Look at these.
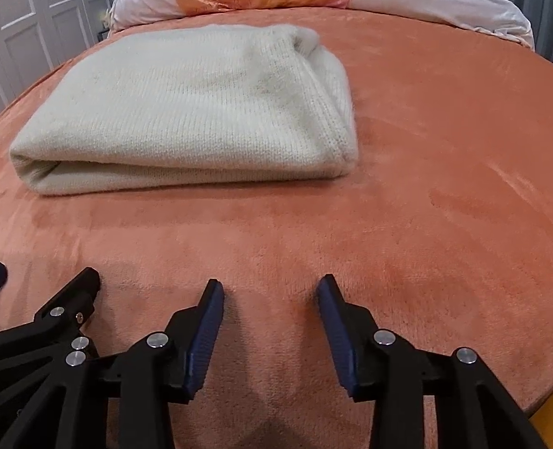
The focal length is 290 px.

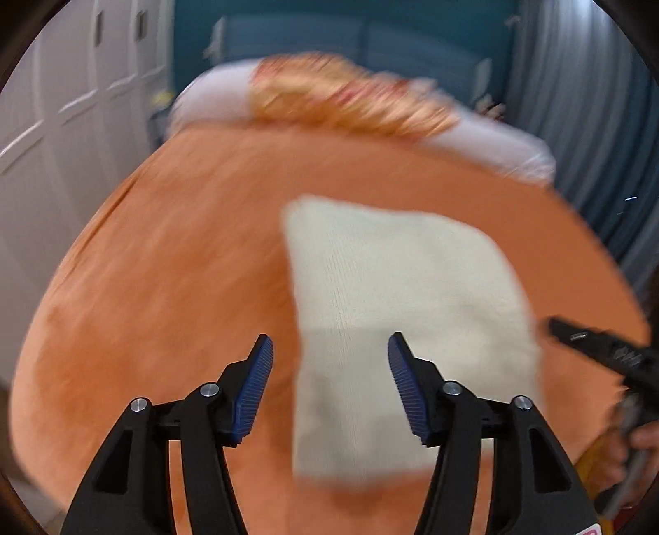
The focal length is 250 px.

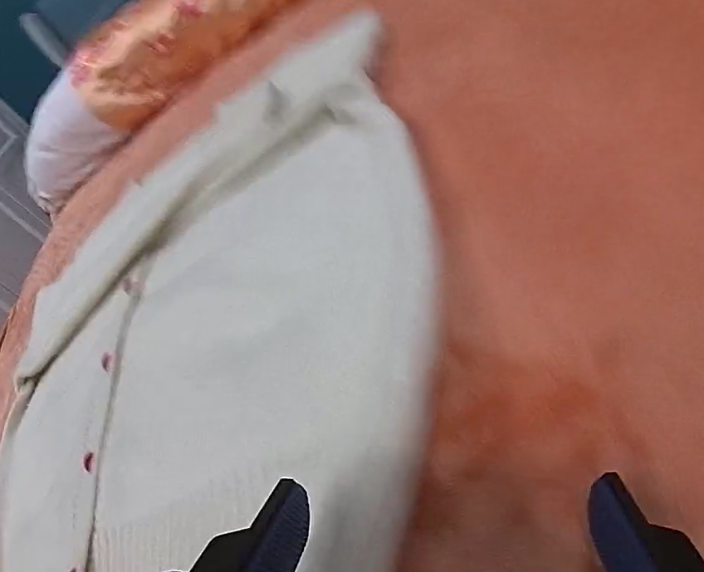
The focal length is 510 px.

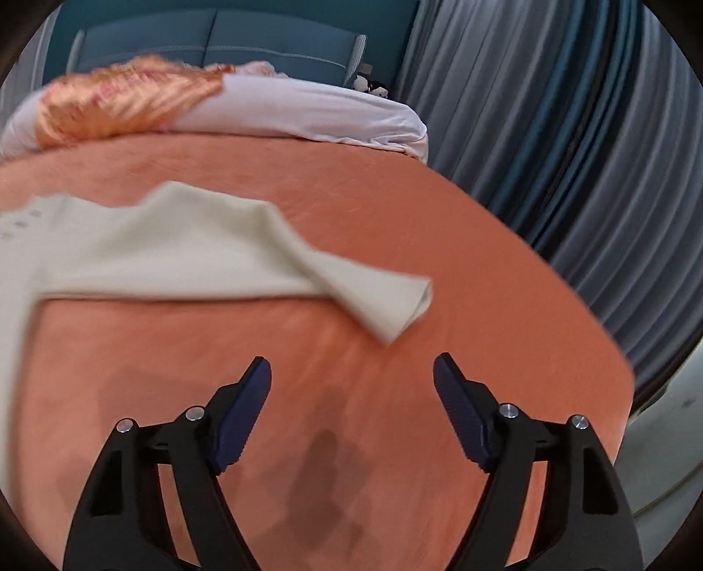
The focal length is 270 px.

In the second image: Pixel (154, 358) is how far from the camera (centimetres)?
~21.9 centimetres

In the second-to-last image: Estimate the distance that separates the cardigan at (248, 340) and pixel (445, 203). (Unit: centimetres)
~10.5 centimetres

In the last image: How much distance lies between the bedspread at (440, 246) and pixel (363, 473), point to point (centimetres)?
~33.1 centimetres

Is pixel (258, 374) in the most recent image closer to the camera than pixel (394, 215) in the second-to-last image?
Yep

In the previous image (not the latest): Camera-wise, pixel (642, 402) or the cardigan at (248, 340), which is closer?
Pixel (642, 402)

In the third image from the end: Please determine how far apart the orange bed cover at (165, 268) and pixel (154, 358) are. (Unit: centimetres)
~13.8 centimetres

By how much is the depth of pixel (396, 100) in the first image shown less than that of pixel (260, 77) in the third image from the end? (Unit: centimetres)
41.4 centimetres

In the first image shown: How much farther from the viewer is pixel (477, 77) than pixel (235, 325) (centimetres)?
~18.4 centimetres

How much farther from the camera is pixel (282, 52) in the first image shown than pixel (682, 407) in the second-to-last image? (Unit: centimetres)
5.6 centimetres

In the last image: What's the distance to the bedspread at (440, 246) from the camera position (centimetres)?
~38.6 centimetres

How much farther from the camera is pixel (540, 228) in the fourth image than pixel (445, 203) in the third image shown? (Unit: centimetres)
66.7 centimetres

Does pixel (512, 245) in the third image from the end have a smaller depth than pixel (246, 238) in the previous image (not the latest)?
Nope

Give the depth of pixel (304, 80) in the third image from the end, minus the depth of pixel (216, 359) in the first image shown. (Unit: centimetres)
56.2 centimetres

